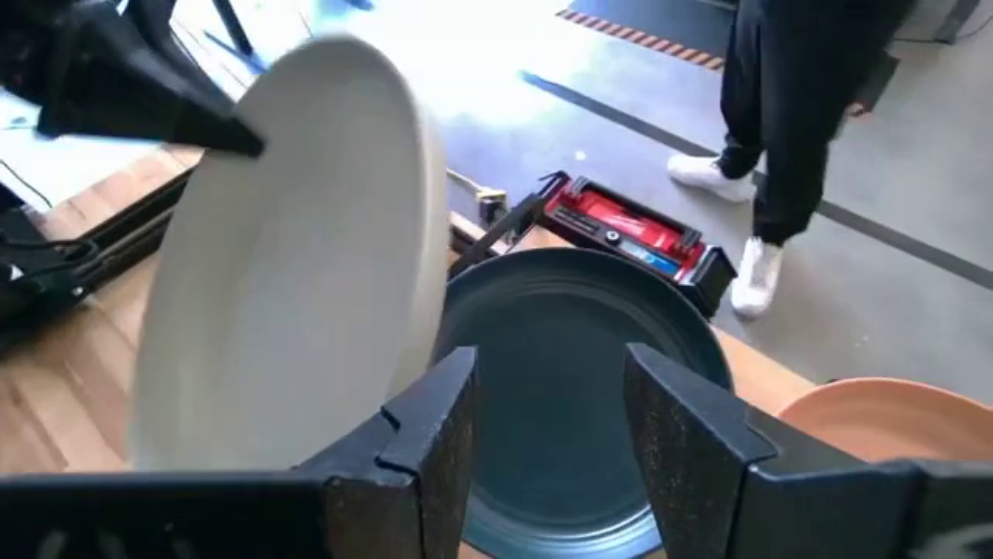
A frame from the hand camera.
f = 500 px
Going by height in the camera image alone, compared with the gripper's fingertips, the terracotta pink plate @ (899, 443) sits lower.
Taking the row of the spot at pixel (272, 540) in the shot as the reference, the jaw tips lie above it.
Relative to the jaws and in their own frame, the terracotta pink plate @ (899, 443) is 0.210 m to the right, 0.129 m down and 0.134 m forward.
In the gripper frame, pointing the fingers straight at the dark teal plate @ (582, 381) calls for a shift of 0.036 m to the right and 0.113 m down.
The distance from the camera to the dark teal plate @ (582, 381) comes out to 0.312 m.
